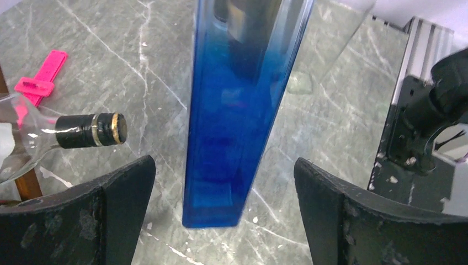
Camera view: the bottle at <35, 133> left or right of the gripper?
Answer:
Left
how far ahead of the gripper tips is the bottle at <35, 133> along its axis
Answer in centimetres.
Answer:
Approx. 4.0cm
